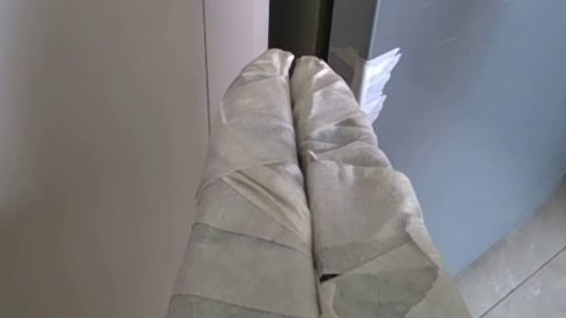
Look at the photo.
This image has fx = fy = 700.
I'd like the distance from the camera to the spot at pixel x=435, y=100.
About 0.703 m.
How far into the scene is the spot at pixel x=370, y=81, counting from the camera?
About 0.595 m.
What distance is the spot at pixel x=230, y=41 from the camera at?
About 0.573 m.
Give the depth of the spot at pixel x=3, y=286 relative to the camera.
About 0.586 m.
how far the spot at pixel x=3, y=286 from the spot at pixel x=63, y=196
About 0.100 m.
